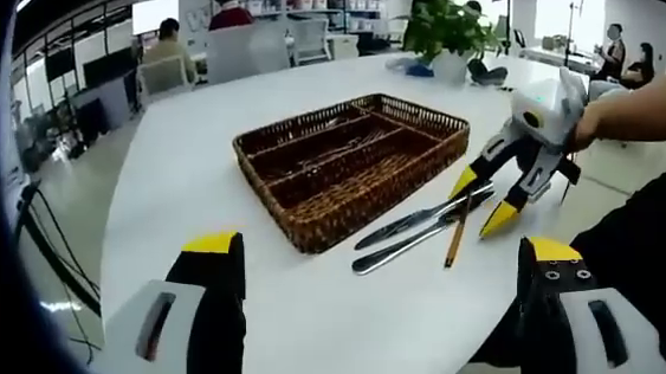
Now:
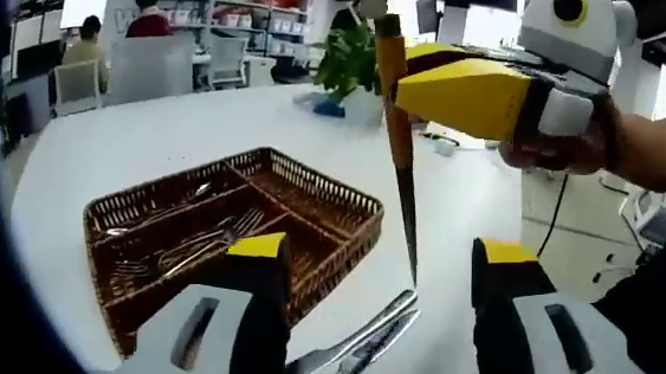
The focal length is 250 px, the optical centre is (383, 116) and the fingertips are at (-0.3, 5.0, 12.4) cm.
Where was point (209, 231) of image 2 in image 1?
[341, 147]
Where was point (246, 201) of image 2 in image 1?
[369, 126]
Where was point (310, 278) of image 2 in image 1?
[419, 160]
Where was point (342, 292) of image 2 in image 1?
[439, 180]
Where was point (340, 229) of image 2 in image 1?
[439, 138]
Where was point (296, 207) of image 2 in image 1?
[409, 124]
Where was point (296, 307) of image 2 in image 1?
[410, 177]
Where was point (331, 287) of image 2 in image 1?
[434, 173]
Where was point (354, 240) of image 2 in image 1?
[450, 141]
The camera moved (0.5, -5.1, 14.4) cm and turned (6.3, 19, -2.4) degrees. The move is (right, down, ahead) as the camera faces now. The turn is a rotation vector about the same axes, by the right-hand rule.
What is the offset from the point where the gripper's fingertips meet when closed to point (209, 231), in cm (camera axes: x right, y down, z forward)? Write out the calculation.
In image 1: (341, 147)
Lens distortion: too large to triangulate
Depth ≈ 23.4 cm
Right of the camera ≈ -21.9 cm
Down from the camera ≈ 14.4 cm
Offset = (right, down, depth) - fingertips = (-21.9, 14.4, 23.4) - (-0.3, 5.0, 12.4) = (-21.6, 9.4, 11.0) cm
Between the fingers? no
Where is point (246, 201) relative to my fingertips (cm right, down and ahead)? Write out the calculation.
In image 1: (369, 126)
Lens distortion: too large to triangulate
Depth ≈ 29.1 cm
Right of the camera ≈ -18.8 cm
Down from the camera ≈ 11.6 cm
Offset = (right, down, depth) - fingertips = (-18.8, 11.6, 29.1) - (-0.3, 5.0, 12.4) = (-18.5, 6.6, 16.7) cm
Between the fingers? no
